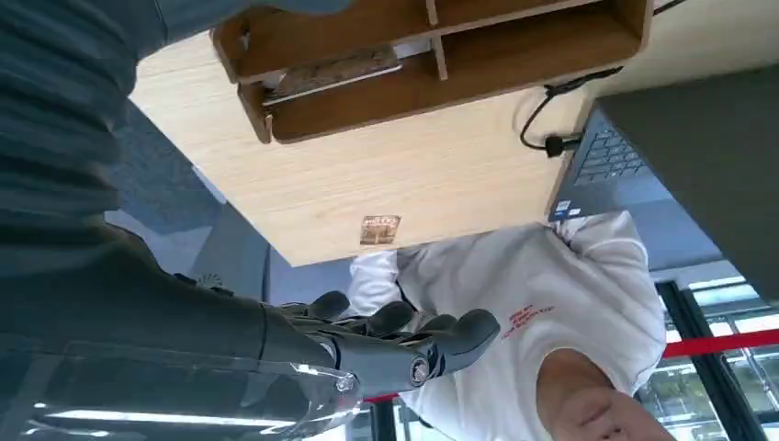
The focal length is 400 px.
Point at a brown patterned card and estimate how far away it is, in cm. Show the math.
Position in the image: (379, 225)
Endpoints: (362, 230), (396, 230)
Apparent size = 396 − 362 = 34 px
True size ≈ 5.1 cm
Distance from the camera = focal length × true size / apparent size = 400 × 5.1 / 34 = 60.0 cm
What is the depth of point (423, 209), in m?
0.563
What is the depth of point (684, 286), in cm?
340.7
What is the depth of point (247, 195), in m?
0.481
